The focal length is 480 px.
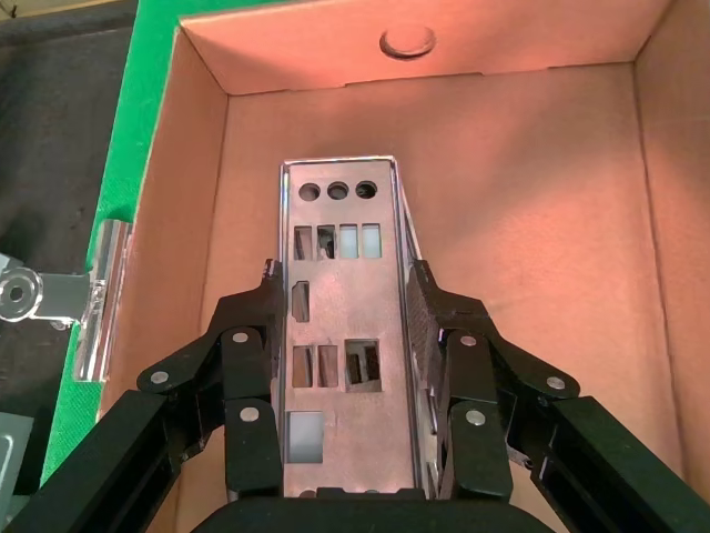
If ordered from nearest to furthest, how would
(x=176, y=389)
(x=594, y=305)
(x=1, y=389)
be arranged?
1. (x=176, y=389)
2. (x=594, y=305)
3. (x=1, y=389)

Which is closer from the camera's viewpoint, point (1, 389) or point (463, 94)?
point (463, 94)

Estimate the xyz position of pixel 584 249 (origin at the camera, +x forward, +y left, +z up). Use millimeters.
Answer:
(206, -94, 7)

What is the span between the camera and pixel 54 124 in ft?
1.171

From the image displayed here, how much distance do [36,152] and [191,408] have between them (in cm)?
34.2

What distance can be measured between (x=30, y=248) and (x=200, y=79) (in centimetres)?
21.2

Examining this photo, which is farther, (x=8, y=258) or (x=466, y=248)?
(x=8, y=258)

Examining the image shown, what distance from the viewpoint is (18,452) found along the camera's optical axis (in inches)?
10.72

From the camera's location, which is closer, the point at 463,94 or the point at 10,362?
the point at 463,94

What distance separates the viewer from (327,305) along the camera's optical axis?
0.164 meters

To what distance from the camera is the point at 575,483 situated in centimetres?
10.2

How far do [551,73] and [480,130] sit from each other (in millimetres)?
42

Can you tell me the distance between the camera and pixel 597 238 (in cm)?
20.6

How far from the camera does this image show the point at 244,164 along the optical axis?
24.2 centimetres

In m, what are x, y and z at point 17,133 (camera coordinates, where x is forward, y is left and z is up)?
(0.361, 0.265, 0.104)

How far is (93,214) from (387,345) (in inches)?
10.62

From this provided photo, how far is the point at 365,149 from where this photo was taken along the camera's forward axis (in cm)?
23.4

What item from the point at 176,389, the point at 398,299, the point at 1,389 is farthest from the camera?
the point at 1,389

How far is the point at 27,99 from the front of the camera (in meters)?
0.368

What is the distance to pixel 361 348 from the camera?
0.159 metres

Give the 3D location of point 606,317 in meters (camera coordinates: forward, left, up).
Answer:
(0.197, -0.099, -0.020)

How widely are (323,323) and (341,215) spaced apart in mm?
40

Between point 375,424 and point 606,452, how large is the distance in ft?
0.232
